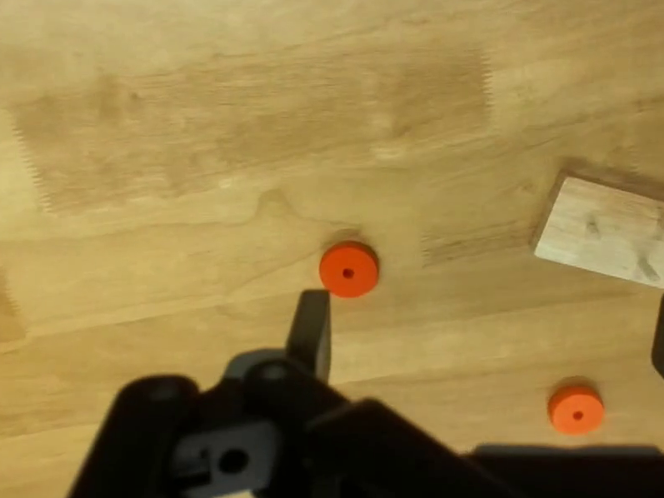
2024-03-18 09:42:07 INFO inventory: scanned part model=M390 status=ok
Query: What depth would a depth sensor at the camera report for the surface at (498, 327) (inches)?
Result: approx. 15.8 inches
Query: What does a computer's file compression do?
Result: It makes files take up less storage space by encoding their data more efficiently.
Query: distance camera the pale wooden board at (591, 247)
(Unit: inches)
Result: approx. 14.3 inches
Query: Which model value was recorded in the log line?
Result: The log line recorded the model as M390.
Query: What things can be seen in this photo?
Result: Two orange discs, a pale wooden piece, a wooden surface and dark gripper parts
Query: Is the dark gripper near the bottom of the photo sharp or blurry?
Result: Somewhat blurry
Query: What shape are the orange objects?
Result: They are round discs, each with a small hole in the middle.
